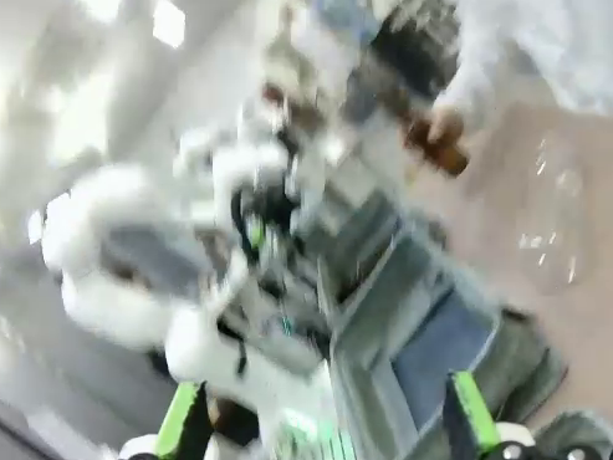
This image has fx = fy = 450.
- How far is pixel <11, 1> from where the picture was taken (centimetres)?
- 169.3 cm
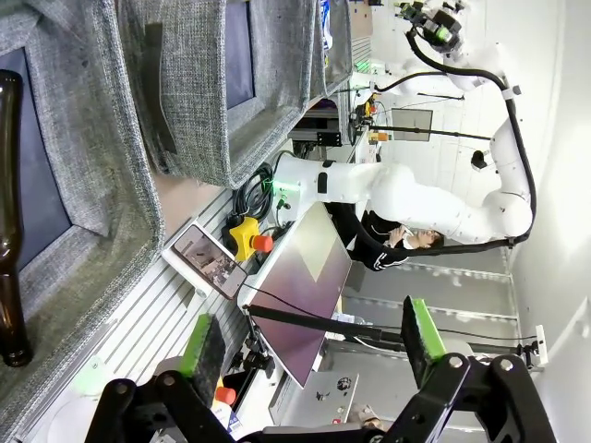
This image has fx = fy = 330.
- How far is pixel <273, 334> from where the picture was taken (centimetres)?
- 84.5 cm
